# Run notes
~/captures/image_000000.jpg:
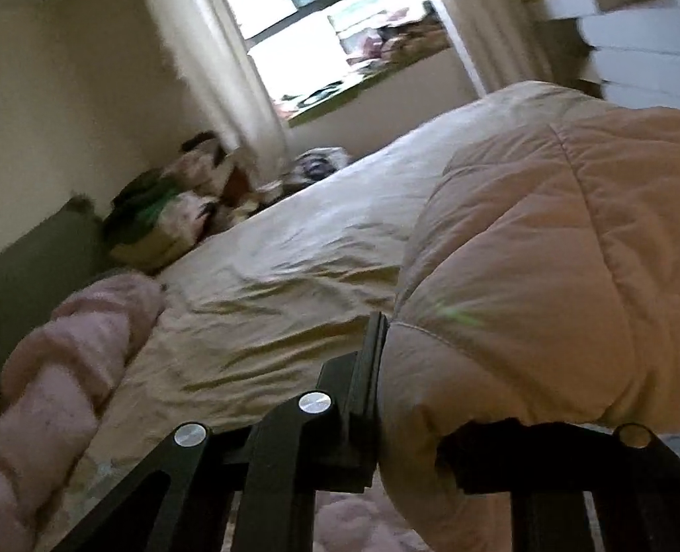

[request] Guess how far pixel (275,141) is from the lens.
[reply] Its depth is about 2.4m.
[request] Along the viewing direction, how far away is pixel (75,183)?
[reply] That's 2.1m.
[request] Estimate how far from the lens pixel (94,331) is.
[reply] Close to 1.0m.
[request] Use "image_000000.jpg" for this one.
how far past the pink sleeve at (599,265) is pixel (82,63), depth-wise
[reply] Approximately 2.2m.
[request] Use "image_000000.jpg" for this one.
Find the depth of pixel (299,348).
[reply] It's 0.7m away.
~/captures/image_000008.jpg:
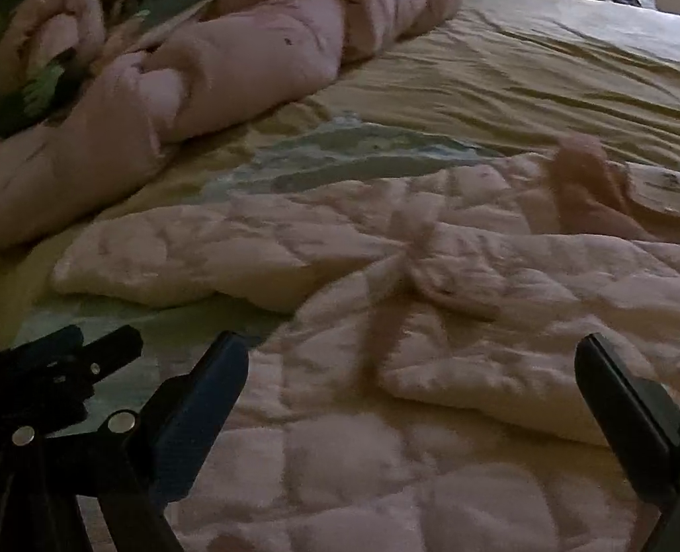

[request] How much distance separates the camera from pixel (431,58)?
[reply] Roughly 0.8m.
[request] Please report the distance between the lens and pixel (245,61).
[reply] Approximately 0.6m.
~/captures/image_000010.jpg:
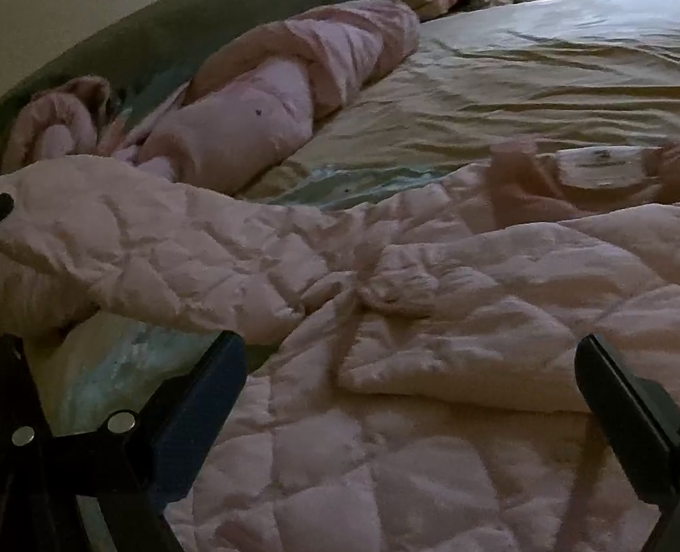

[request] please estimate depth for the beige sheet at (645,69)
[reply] Roughly 0.5m from the viewpoint.
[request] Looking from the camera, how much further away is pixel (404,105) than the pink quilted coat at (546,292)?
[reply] Around 0.5m, I think.
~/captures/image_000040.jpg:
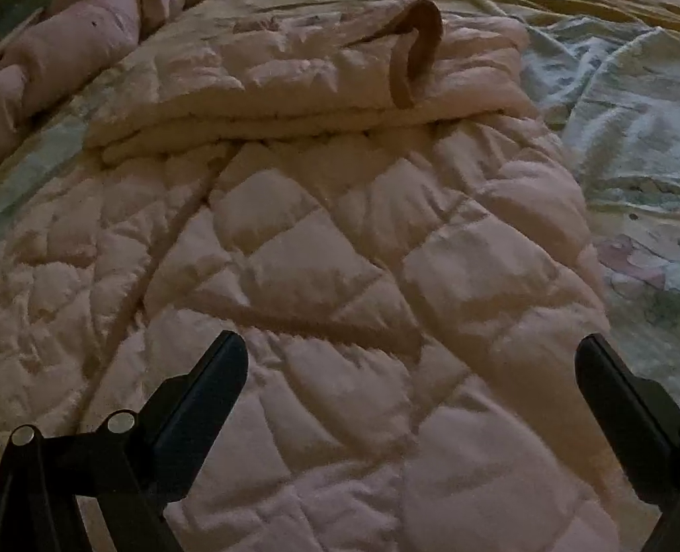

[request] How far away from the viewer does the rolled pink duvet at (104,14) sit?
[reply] Its depth is about 0.7m.
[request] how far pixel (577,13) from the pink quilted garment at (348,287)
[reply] Straight line: 0.5m.
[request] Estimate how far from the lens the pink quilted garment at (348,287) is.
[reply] I'd estimate 0.2m.
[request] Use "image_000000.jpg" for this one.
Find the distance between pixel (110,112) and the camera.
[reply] About 2.5m.
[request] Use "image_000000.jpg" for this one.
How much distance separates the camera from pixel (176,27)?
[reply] The camera is 2.1m from pixel (176,27).
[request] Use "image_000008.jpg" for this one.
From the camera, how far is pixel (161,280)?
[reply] Roughly 0.4m.
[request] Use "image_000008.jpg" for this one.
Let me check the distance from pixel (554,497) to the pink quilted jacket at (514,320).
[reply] It comes to 0.1m.
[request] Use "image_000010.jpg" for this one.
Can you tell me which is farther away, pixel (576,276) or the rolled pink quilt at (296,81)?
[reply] Farther: the rolled pink quilt at (296,81)
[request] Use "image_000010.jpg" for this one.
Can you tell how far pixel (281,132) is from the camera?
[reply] About 0.8m.
